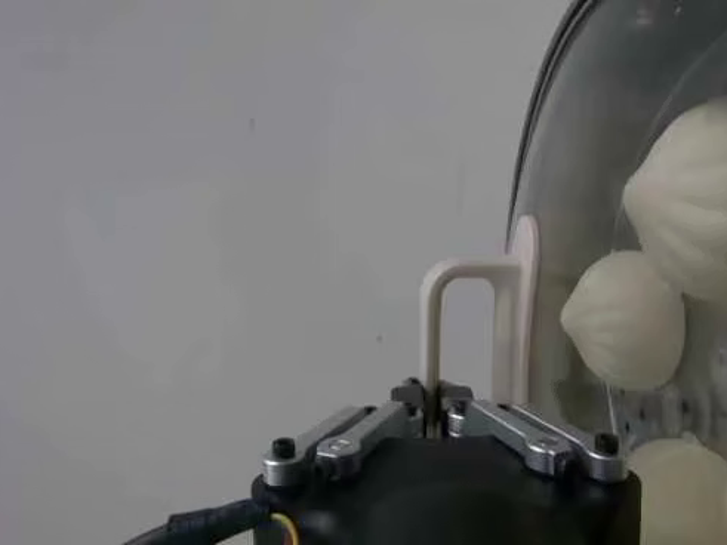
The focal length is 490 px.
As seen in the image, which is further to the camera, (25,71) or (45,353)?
(45,353)

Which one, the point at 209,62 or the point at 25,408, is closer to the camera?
the point at 209,62

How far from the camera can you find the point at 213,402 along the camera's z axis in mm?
552

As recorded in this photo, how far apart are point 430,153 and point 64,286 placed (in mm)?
407

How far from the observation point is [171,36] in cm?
49.3

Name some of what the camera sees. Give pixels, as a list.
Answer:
- glass lid (578, 178)

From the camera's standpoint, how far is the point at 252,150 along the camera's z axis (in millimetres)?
507

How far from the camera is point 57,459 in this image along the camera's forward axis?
1.865 feet

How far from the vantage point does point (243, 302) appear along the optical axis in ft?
1.75

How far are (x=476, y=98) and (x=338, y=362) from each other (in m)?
0.31

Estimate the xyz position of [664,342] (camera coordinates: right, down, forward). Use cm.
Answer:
(16.4, 3.8, 25.1)

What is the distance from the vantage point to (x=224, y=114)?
0.50 m

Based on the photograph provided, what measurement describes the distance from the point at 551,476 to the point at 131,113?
1.679ft

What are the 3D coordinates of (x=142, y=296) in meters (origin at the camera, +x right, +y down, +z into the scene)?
(-0.232, 0.026, 0.535)

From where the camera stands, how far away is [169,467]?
1.859 ft

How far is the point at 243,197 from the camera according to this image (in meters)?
0.52

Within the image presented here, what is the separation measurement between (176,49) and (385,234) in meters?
0.27
